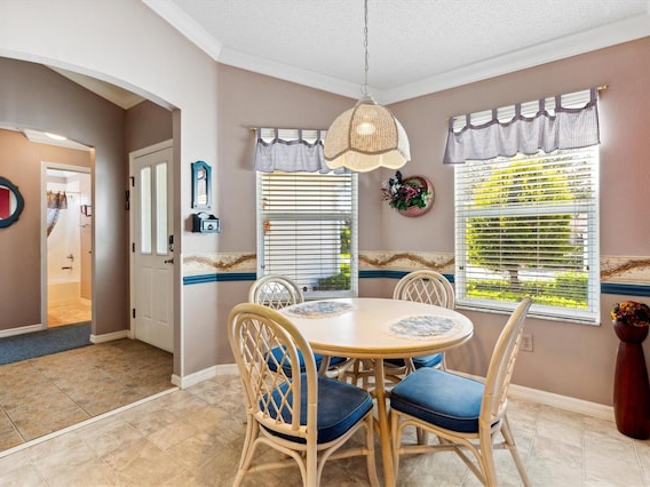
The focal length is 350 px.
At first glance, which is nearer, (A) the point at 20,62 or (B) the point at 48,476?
(B) the point at 48,476

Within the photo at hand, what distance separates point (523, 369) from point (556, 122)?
5.94ft

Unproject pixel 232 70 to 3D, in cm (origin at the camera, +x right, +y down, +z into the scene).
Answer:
(-80, -150, 303)

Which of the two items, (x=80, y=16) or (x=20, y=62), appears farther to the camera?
(x=20, y=62)

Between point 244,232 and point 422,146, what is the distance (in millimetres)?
1775

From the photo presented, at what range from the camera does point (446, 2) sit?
222cm

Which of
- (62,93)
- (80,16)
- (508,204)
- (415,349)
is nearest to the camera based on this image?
(415,349)

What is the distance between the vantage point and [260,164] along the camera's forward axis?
3.05 meters

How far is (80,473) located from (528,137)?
3.43m

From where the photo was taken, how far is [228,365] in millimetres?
3035

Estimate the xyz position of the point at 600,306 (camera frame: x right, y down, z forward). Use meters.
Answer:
(1.86, 0.43, 2.37)

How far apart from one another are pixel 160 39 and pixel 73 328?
377 cm

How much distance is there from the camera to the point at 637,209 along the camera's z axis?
2242 millimetres

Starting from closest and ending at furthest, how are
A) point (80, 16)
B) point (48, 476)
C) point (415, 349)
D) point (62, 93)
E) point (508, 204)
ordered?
1. point (415, 349)
2. point (48, 476)
3. point (80, 16)
4. point (508, 204)
5. point (62, 93)

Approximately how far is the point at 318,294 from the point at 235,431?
4.64 feet

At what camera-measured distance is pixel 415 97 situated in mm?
3225

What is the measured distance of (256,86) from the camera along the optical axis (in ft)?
10.1

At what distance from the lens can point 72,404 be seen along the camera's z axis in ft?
8.09

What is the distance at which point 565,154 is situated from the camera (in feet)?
8.19

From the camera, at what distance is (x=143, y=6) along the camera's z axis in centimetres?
245

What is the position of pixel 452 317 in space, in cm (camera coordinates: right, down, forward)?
(71, 41, 196)

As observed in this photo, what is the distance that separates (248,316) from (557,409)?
7.77ft

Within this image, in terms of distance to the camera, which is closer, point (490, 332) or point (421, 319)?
point (421, 319)
